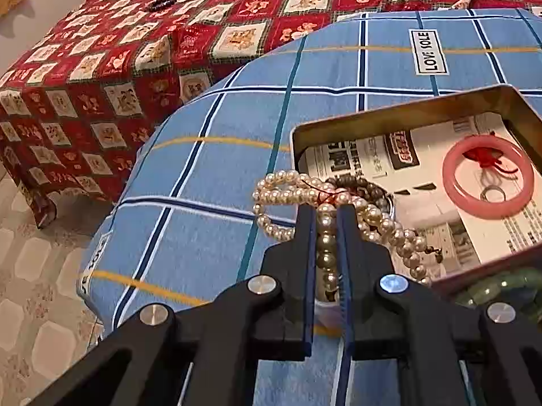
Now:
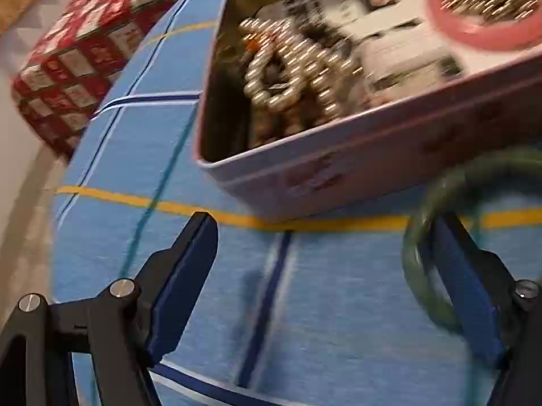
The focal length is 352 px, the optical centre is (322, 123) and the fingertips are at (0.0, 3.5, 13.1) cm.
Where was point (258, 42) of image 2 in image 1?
[326, 198]
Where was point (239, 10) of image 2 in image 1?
[295, 152]
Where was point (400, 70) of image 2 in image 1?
[421, 227]
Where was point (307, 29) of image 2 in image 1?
[350, 180]
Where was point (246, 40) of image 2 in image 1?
[313, 194]
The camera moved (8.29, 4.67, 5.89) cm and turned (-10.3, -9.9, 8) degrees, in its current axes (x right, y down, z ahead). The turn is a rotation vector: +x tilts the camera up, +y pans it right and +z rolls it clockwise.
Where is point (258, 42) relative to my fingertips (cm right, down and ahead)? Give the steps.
Match in image 1: (326, 198)
Lens distortion: small
With the camera's turn undone = (326, 198) rotated by (10.3, 9.9, -8) degrees = (393, 129)
Parallax in x = 393 - 258 = 135 px
Pixels from centre = 393 - 322 = 71 px
Depth = (focal length * move right - pixels from centre * move ahead) / parallax = (352 * 8.29 - 71 * 5.89) / 135 = (2918.08 - 418.19) / 135 = 2499.89 / 135 = 18.5 cm
Right of the camera ~ -3.5 cm
Down from the camera ~ -4.4 cm
From the fingertips = (right, down, depth) - fingertips = (-3.5, -4.4, 18.5) - (0.0, 3.5, 13.1) = (-3.5, -7.9, 5.4) cm
Between the fingers? no
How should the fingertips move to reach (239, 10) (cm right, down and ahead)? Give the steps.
Match in image 1: (295, 152)
Lens distortion: small
With the camera's turn undone = (295, 152) rotated by (10.3, 9.9, -8) degrees = (356, 88)
Parallax in x = 356 - 239 = 117 px
Pixels from centre = 356 - 322 = 34 px
Depth = (focal length * move right - pixels from centre * move ahead) / parallax = (352 * 8.29 - 34 * 5.89) / 117 = (2918.08 - 200.26) / 117 = 2717.82 / 117 = 23.2 cm
Right of the camera ~ -5.7 cm
Down from the camera ~ -7.9 cm
From the fingertips = (right, down, depth) - fingertips = (-5.7, -7.9, 23.2) - (0.0, 3.5, 13.1) = (-5.7, -11.4, 10.1) cm
Between the fingers? no
